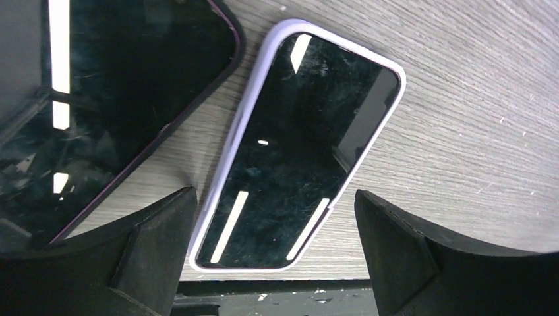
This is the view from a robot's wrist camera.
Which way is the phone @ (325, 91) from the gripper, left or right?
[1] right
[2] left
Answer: [1]
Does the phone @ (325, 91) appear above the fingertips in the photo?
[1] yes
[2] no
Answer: [1]
